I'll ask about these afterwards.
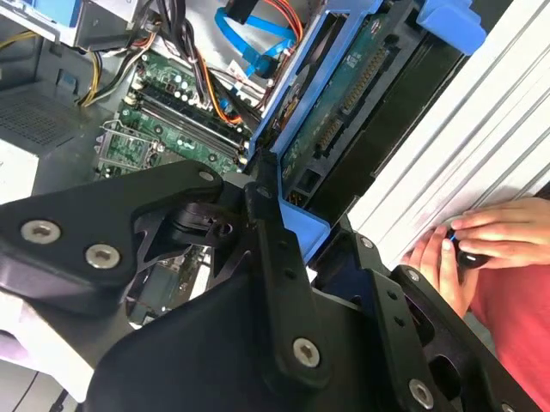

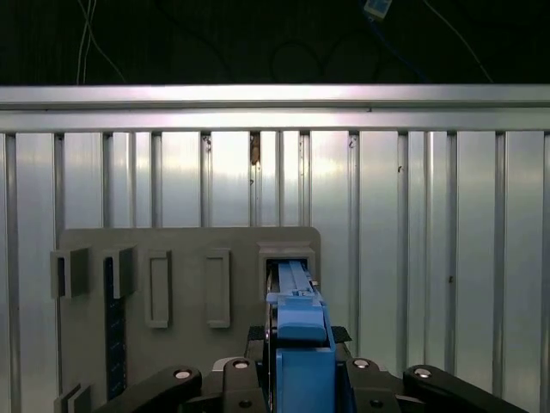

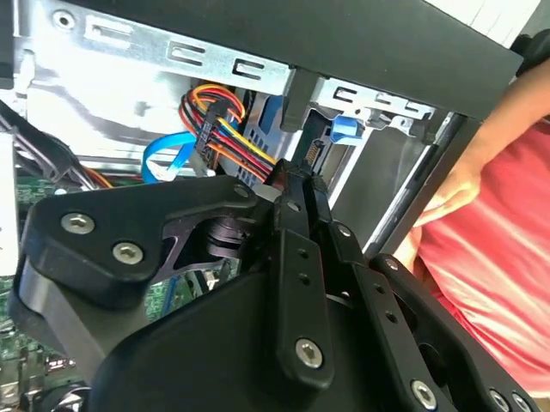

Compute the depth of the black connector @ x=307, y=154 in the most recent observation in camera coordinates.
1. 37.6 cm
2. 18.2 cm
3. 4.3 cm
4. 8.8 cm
2.
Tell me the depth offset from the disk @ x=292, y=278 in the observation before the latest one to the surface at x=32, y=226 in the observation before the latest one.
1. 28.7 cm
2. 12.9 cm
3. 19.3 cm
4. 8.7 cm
4.
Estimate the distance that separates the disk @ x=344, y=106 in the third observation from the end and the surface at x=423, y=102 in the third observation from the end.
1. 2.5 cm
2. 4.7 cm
1.
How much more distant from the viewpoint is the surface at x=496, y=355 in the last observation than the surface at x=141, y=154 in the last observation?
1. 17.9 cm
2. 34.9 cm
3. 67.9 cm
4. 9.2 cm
2.
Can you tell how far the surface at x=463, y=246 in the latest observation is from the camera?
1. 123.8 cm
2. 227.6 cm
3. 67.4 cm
3.
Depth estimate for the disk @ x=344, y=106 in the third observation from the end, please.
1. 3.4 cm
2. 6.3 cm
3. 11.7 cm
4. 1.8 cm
3.
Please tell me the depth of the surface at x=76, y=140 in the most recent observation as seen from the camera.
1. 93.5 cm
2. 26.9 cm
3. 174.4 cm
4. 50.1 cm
2.
